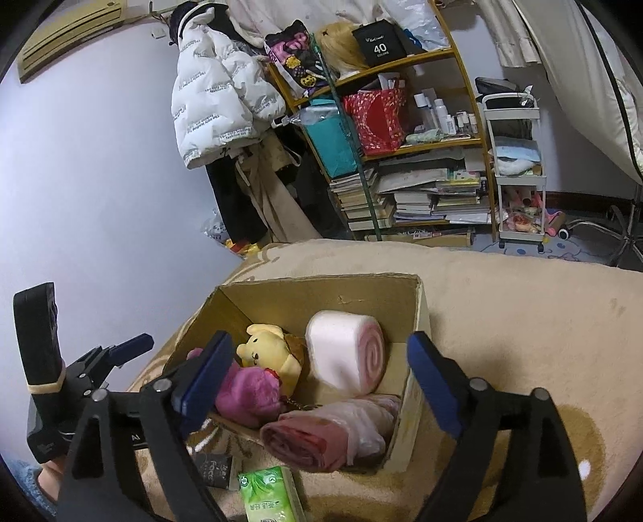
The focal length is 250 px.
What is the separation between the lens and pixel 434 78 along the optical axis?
2.370ft

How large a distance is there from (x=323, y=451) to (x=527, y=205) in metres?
1.104

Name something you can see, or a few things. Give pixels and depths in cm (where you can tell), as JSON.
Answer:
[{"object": "pink rolled cloth", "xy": [330, 432], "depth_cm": 10.5}, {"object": "open cardboard box", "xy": [321, 289], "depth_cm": 23.4}, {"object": "green tissue pack", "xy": [271, 496]}, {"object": "yellow bear plush", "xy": [269, 351], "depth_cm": 26.5}, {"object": "black sachet", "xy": [214, 470]}, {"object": "pink plush toy", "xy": [249, 392], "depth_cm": 19.1}]

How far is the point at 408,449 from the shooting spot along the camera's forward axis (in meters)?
0.143

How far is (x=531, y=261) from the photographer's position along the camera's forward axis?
0.826 ft

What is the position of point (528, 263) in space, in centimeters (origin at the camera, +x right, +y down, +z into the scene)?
(28.4, -0.4, 25.1)

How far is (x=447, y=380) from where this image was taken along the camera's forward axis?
70 millimetres

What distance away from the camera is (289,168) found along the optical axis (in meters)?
1.120

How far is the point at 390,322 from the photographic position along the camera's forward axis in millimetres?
232

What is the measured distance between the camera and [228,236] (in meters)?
1.186

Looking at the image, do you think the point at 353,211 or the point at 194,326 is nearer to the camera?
the point at 194,326

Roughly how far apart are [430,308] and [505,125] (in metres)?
0.903

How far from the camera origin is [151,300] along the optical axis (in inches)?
41.18

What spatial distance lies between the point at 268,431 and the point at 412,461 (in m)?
0.147

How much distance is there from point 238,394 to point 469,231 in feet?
3.287

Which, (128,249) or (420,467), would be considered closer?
(420,467)

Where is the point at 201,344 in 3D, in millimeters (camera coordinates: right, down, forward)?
(-144, 94, 266)

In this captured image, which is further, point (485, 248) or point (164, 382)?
point (485, 248)
